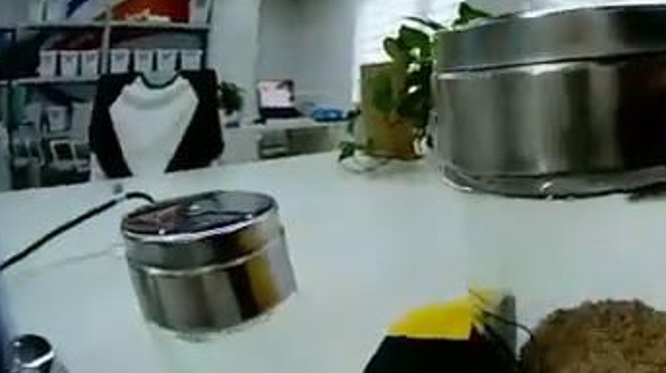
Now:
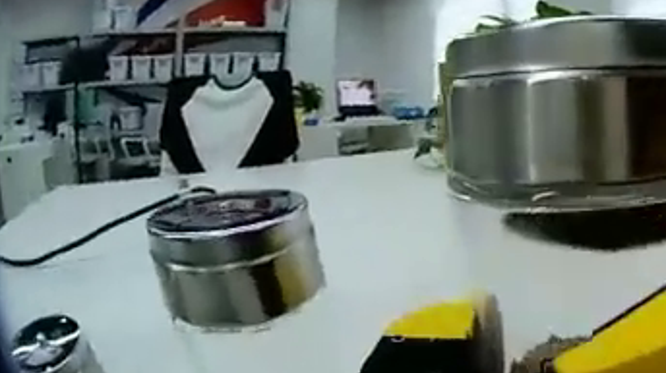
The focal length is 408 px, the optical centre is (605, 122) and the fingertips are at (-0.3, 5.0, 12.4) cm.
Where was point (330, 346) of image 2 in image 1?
[309, 347]
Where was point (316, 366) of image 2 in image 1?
[297, 367]
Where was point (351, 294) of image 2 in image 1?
[321, 294]
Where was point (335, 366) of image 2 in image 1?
[316, 366]
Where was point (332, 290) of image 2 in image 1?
[302, 291]
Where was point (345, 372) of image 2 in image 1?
[331, 372]
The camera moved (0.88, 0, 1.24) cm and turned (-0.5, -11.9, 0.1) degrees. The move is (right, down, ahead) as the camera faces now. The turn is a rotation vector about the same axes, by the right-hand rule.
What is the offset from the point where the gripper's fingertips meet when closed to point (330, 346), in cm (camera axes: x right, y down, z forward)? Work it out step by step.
Match in image 1: (309, 347)
Lens distortion: too large to triangulate
Estimated depth ~ 18.2 cm
Right of the camera ~ -17.2 cm
Down from the camera ~ 14.1 cm
From the fingertips = (right, down, depth) - fingertips = (-17.2, 14.1, 18.2) - (-0.3, 5.0, 12.4) = (-16.9, 9.1, 5.8) cm
Between the fingers? no
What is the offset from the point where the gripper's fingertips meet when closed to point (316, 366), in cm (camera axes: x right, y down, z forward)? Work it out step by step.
Match in image 1: (297, 367)
Lens distortion: too large to triangulate
Estimated depth ~ 15.9 cm
Right of the camera ~ -16.7 cm
Down from the camera ~ 14.2 cm
From the fingertips = (right, down, depth) - fingertips = (-16.7, 14.2, 15.9) - (-0.3, 5.0, 12.4) = (-16.4, 9.2, 3.5) cm
Between the fingers? no
